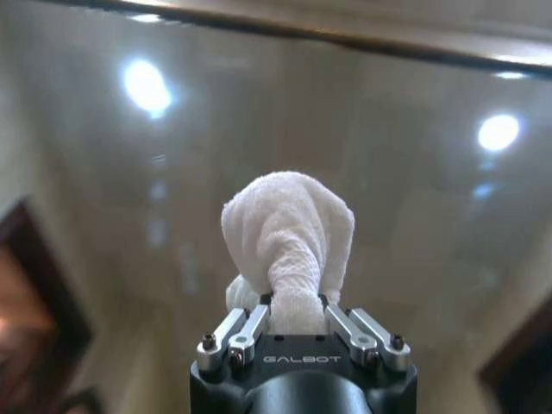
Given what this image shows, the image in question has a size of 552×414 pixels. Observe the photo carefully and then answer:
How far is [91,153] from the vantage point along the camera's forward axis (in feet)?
4.202

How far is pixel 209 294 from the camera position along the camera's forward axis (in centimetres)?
172.4

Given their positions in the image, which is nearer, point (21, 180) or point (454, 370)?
point (21, 180)

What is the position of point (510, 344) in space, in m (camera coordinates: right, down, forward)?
(1.055, 0.457, 1.251)

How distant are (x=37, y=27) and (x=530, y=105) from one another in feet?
5.706

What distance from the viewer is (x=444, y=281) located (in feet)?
4.621

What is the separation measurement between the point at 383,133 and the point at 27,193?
4.923ft

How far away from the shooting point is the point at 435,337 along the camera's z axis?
65.07 inches

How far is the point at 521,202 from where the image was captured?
112.5 cm

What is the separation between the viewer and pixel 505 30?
80.8 cm

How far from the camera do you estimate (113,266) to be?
1701 millimetres

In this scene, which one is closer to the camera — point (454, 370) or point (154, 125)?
point (154, 125)

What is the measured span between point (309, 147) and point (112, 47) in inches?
30.65

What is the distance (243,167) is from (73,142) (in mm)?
782

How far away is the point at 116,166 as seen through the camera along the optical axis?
4.255 feet

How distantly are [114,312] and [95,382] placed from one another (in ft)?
1.136

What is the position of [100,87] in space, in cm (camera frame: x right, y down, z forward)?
(-69.8, -36.3, 110.6)

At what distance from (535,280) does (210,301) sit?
5.388 feet

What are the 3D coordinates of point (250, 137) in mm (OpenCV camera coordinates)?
(-107, -220, 1131)

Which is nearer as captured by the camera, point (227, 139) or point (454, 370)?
point (227, 139)

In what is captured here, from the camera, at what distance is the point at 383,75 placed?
3.096ft
